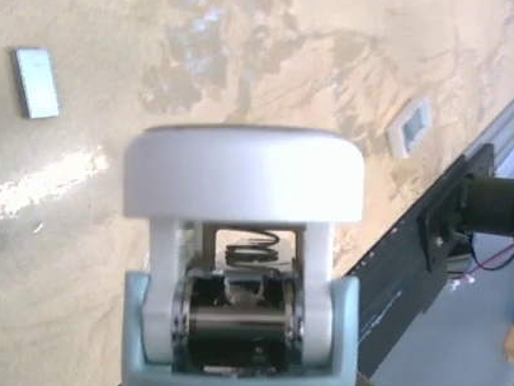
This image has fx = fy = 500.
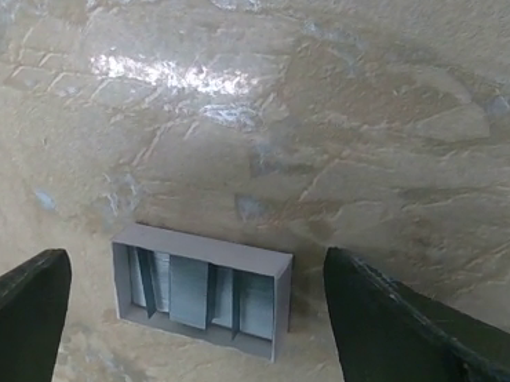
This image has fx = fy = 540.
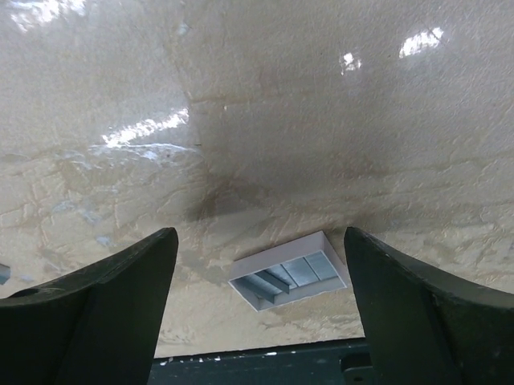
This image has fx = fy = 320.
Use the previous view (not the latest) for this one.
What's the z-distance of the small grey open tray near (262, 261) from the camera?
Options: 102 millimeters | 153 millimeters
153 millimeters

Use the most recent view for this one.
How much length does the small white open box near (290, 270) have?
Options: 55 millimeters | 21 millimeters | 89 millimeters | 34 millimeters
55 millimeters

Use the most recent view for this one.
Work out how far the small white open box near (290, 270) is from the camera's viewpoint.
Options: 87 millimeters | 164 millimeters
164 millimeters

